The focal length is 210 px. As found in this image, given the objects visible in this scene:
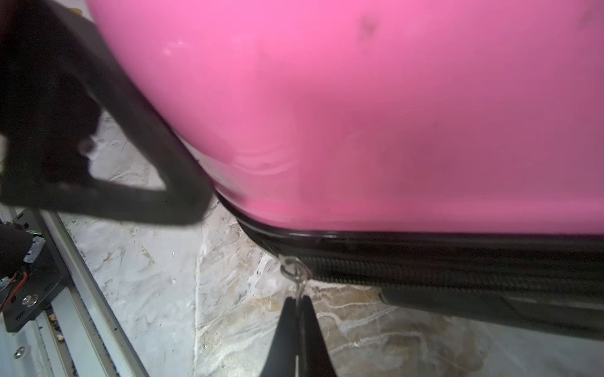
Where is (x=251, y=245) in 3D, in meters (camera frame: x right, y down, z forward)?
(-0.052, 0.060, 0.235)

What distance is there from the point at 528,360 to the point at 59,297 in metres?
0.468

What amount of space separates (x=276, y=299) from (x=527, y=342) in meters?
0.189

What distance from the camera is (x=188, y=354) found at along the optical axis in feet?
0.643

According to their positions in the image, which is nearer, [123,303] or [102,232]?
[123,303]

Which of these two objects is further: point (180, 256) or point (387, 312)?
point (180, 256)

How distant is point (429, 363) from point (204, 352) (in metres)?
0.188

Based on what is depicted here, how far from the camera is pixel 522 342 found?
149 mm

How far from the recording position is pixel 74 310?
0.248 metres

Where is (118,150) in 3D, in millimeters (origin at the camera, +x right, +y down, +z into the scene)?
(-334, -65, 393)

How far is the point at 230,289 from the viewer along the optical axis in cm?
21.6

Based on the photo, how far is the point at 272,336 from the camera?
0.613 feet

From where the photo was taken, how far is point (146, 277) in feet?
0.810

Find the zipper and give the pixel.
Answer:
(441, 265)

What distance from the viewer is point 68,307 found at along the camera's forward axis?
9.90 inches

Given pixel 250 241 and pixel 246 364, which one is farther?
pixel 250 241

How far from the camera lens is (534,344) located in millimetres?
147

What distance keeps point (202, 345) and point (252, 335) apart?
0.050 metres
